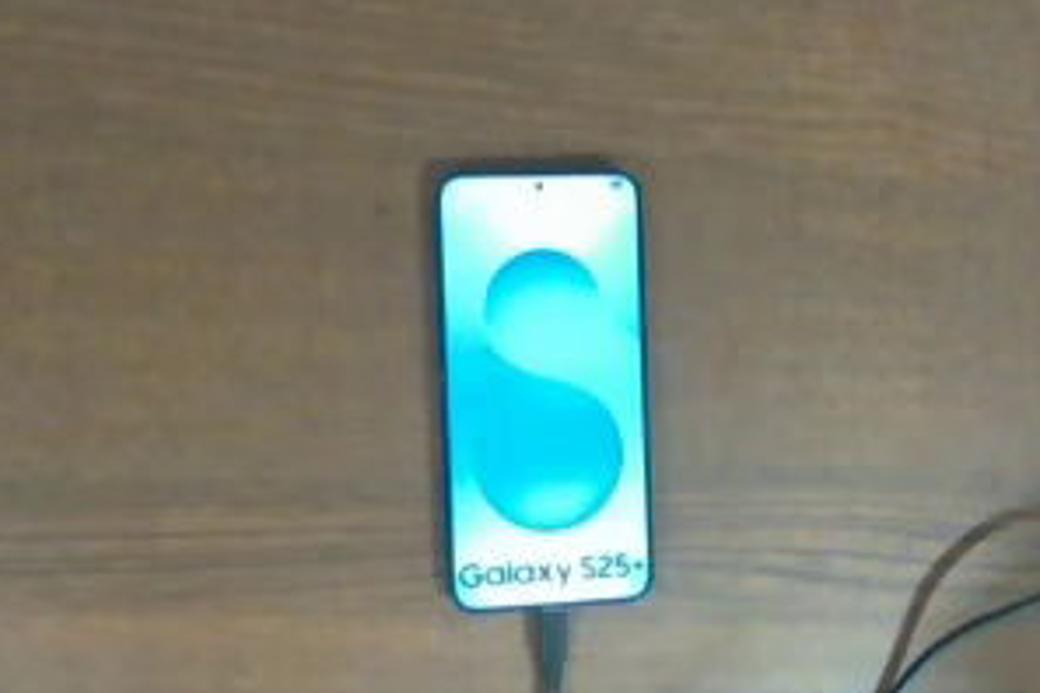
> I need the width of the phone at pixel (548, 414). (in mm) Format: JSON
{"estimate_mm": 75}
> Work out how long the phone at pixel (548, 414) is. (in mm) Format: JSON
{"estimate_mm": 157}
> the depth at the phone at pixel (548, 414) in mm? Format: JSON
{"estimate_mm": 416}
